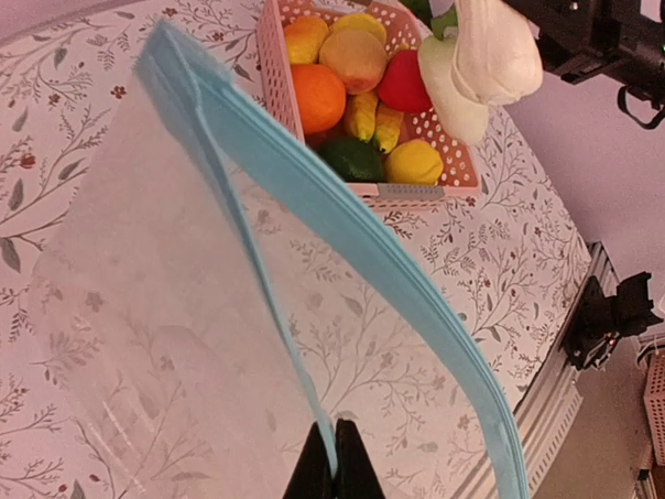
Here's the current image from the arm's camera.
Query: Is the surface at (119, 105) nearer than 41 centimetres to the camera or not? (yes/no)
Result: yes
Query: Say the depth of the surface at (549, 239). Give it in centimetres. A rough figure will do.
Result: approx. 57 centimetres
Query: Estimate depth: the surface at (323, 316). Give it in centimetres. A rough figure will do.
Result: approx. 35 centimetres
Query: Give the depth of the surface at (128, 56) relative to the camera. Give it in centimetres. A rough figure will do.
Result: approx. 33 centimetres
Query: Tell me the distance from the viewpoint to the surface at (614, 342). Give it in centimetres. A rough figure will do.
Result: approx. 57 centimetres
